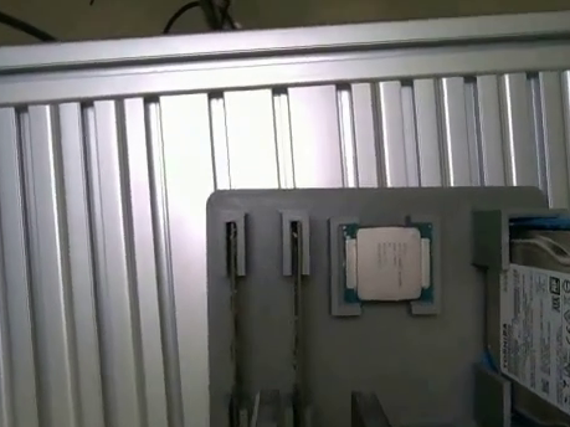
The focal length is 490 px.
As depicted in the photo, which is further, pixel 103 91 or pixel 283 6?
pixel 283 6

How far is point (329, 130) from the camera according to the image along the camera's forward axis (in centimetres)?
30.5

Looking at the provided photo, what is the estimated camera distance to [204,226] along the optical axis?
0.300 m

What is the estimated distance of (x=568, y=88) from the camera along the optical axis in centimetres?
31.2

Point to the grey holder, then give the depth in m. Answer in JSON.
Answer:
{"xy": [441, 390], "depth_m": 0.295}

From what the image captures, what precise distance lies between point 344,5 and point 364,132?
0.972 meters

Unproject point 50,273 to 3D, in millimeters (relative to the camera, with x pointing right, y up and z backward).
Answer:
(-145, -37, -297)

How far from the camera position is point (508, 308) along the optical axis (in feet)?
0.866

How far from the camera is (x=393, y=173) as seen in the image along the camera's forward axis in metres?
0.305

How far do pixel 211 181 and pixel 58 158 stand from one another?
0.315 ft

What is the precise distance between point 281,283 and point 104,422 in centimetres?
13.9

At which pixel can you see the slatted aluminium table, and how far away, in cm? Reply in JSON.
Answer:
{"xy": [107, 291], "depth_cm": 29.9}

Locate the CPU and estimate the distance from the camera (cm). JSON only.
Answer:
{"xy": [389, 262], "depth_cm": 28.3}

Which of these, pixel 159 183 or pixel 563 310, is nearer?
pixel 563 310

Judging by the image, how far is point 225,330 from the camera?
0.959 ft

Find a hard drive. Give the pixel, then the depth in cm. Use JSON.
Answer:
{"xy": [558, 345], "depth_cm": 21.9}

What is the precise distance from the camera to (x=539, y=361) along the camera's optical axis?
0.768 ft

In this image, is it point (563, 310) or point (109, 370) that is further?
point (109, 370)

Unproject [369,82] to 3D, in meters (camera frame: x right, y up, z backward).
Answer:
(0.053, 0.082, -0.310)

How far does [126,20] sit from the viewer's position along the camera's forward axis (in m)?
1.171

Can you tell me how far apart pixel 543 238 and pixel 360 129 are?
123mm
